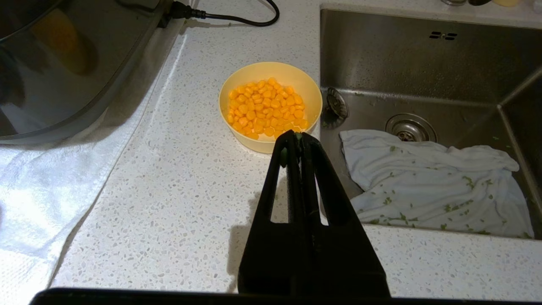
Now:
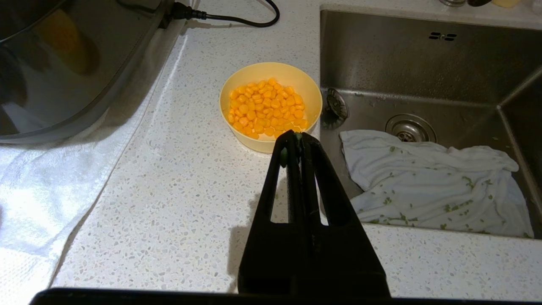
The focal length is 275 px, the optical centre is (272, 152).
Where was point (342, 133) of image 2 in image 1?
[342, 132]
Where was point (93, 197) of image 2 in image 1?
[92, 198]
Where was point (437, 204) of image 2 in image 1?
[438, 204]
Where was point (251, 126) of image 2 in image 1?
[250, 126]
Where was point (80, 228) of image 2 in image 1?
[79, 230]
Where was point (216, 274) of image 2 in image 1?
[215, 276]
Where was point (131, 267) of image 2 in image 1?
[129, 268]
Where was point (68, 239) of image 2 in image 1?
[67, 240]
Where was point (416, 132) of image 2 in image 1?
[416, 131]
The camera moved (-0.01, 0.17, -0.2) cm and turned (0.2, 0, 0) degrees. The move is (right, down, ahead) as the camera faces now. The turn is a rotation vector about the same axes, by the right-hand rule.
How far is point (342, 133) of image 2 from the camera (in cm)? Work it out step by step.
In image 1: (342, 132)
Lens distortion: small
Without the rotation = (342, 132) rotated by (-0.2, 0, 0) degrees = (342, 133)
Parallax in x = 342 − 342 = 0 px, too small to triangulate
Estimated depth ≈ 60.7 cm
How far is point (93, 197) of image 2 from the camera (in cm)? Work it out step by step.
In image 1: (92, 198)
Lens distortion: small
Without the rotation = (92, 198) rotated by (-0.2, 0, 0) degrees = (92, 199)
Parallax in y = 199 − 197 = 2 px, too small to triangulate
Estimated depth ≈ 33.1 cm
